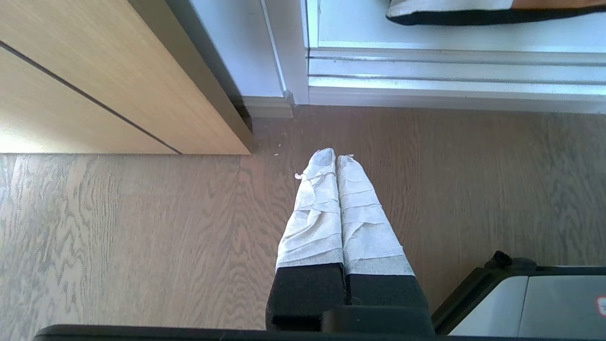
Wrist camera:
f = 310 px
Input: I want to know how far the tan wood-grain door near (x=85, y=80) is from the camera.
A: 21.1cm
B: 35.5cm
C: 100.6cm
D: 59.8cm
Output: B
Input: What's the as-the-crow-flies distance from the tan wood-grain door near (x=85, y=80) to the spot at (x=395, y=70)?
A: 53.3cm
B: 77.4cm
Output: A
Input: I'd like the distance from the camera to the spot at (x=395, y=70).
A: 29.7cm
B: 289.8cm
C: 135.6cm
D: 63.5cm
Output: D
